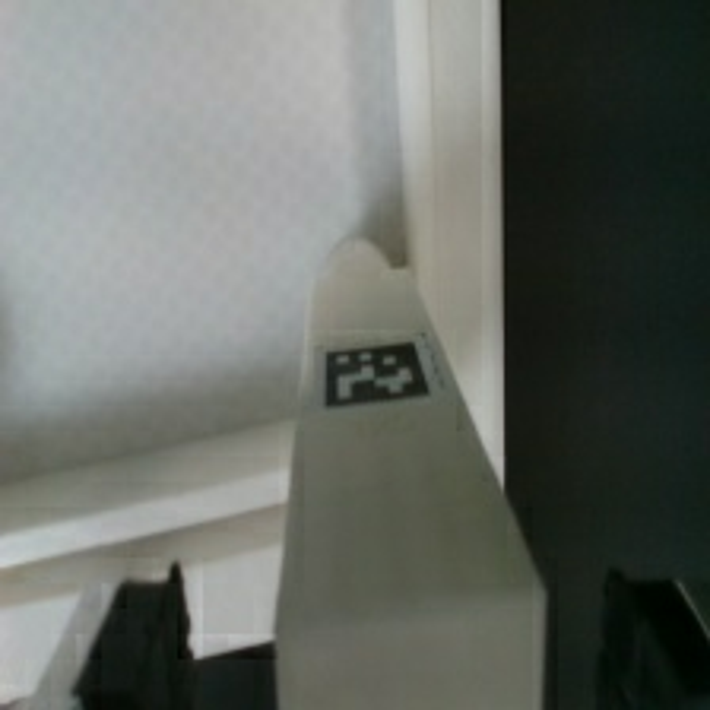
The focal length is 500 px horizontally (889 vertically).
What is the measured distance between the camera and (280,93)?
0.555 feet

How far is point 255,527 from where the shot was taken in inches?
6.46

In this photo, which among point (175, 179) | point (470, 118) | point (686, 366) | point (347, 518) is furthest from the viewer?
point (686, 366)

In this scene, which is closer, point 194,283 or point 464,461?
point 464,461

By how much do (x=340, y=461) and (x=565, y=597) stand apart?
16.6cm

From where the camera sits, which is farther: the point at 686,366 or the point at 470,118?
the point at 686,366

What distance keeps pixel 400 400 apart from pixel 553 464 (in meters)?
0.127

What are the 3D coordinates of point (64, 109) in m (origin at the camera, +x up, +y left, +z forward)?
(0.044, 0.097, 0.165)

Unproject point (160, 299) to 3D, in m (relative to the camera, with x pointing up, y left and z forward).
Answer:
(0.010, 0.071, 0.178)

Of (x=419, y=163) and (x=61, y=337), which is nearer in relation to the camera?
(x=419, y=163)

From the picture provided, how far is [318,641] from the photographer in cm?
6.1

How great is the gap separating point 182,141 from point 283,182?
34mm

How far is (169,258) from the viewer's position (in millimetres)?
176

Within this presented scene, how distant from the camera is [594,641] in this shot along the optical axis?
221 millimetres

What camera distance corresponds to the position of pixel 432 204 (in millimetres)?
156

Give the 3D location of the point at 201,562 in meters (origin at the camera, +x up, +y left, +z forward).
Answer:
(-0.039, 0.052, 0.165)

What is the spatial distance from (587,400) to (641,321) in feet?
0.087

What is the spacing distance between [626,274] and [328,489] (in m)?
0.157

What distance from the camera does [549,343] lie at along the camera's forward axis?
7.65 inches

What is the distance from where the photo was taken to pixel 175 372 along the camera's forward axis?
0.183 metres

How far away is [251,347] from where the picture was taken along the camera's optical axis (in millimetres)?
184

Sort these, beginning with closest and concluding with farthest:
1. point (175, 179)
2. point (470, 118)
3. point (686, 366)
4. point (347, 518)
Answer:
point (347, 518), point (470, 118), point (175, 179), point (686, 366)

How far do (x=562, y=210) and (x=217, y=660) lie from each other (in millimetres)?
169
